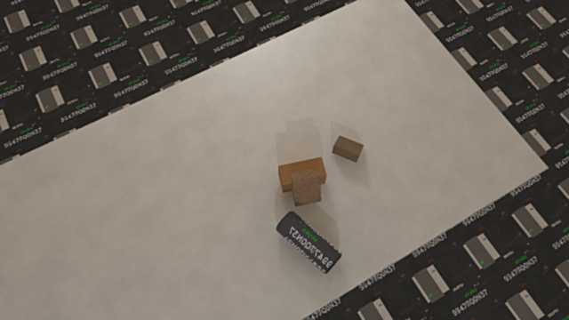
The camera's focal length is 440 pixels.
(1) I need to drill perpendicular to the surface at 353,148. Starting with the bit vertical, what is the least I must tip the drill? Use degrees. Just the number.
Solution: 38
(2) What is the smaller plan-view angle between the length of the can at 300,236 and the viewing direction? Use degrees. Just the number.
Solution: 49
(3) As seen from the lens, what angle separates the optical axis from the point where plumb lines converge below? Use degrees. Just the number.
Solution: 22
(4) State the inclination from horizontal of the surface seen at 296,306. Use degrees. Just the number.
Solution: 0
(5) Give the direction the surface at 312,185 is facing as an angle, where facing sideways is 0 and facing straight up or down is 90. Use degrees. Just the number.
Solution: 22
